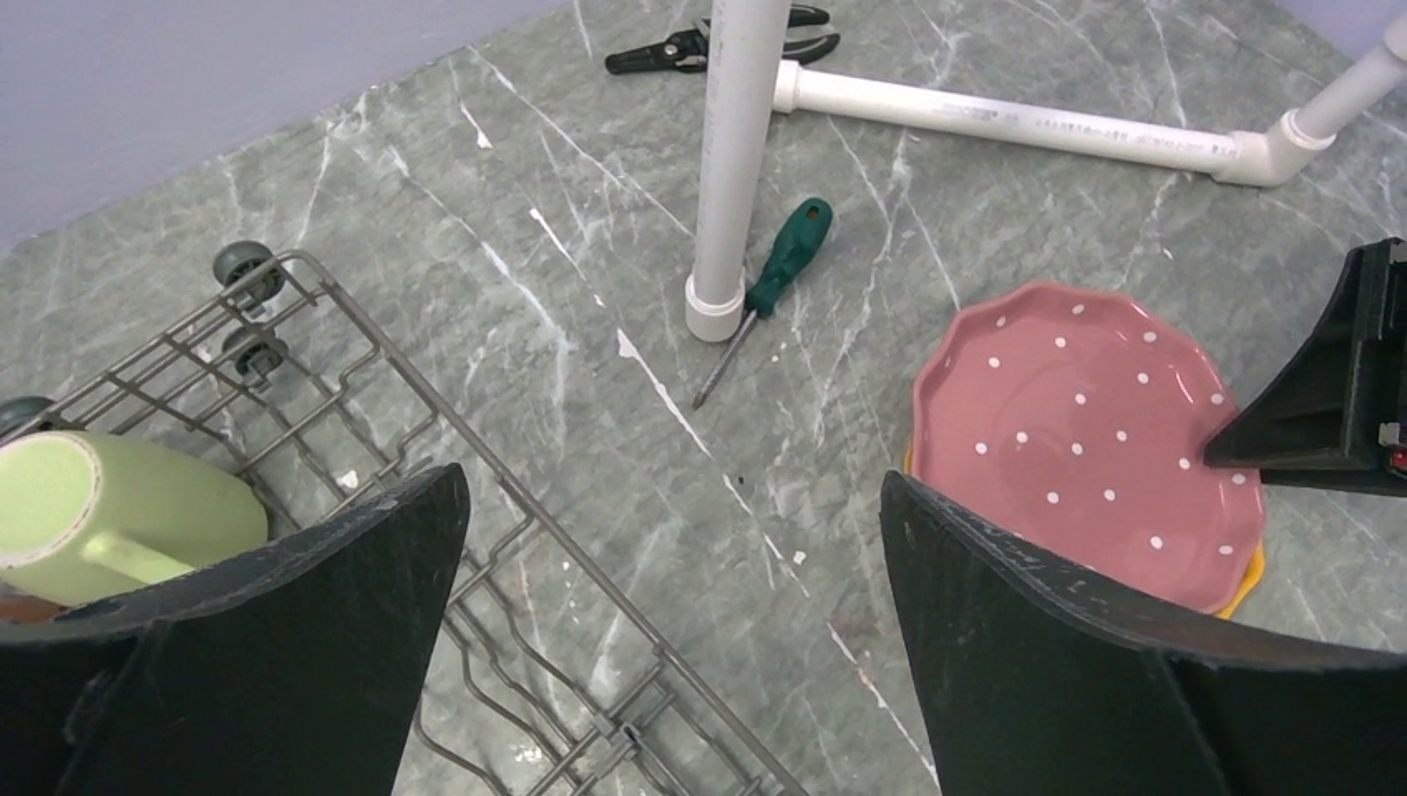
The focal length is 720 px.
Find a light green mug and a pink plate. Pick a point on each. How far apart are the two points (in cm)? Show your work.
Light green mug: at (125, 514), depth ≈ 29.6 cm
Pink plate: at (1072, 402), depth ≈ 39.7 cm
Offset in the image plane ≈ 45.0 cm
Depth offset = 39.7 − 29.6 = 10.1 cm
Total distance = √(offset in the image plane² + depth offset²) = √(45.0² + 10.1²) = 46.1 cm
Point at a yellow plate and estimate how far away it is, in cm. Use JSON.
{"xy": [1258, 556], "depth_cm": 37.6}
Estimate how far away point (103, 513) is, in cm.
29.0
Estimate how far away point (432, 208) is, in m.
0.481
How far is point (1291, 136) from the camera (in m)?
0.457
